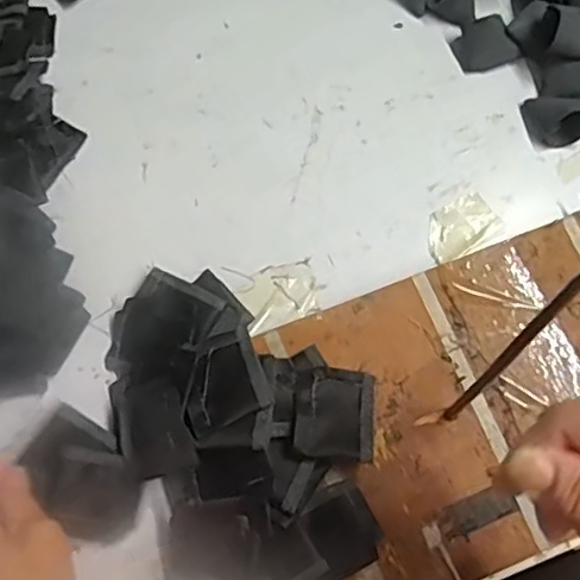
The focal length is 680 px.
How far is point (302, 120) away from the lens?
0.490 meters

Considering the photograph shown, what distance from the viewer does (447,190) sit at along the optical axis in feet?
1.545

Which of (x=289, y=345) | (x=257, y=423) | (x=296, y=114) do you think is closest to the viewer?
(x=257, y=423)

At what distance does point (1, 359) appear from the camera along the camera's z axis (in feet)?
1.393

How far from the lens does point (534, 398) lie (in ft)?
1.331

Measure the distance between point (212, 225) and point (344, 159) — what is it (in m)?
0.104

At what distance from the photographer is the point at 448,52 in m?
0.508

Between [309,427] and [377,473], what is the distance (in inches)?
2.07

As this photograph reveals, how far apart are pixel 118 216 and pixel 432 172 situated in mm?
219

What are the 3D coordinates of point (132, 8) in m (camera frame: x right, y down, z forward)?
(-0.121, -0.217, 0.529)

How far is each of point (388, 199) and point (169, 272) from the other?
157 millimetres

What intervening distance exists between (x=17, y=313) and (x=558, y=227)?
1.148 ft

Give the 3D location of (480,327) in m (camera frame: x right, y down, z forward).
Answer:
(0.120, 0.024, 0.426)

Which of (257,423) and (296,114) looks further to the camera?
(296,114)

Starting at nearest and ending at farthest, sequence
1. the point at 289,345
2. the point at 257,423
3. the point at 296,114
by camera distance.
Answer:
the point at 257,423 < the point at 289,345 < the point at 296,114

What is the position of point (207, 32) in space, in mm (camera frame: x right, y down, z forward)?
(-62, -195, 519)

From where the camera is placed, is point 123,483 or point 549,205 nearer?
point 123,483

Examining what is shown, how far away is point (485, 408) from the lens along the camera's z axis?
410 millimetres

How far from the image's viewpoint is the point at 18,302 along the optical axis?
0.428 meters

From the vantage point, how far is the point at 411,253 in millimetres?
453

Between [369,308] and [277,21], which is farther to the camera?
[277,21]

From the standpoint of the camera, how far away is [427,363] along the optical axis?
1.378 feet

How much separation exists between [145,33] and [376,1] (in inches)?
7.06
